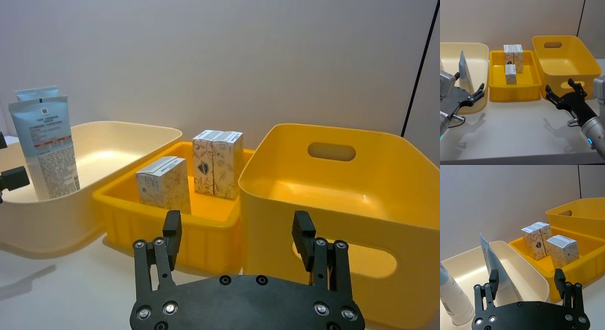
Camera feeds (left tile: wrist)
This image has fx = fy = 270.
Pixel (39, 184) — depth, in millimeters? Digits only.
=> 333
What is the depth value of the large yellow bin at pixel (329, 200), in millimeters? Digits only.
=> 470
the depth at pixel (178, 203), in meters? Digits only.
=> 0.339
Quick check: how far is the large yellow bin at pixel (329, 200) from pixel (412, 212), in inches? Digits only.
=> 5.6
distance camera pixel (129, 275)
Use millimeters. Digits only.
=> 302
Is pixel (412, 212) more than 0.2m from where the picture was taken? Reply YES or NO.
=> YES
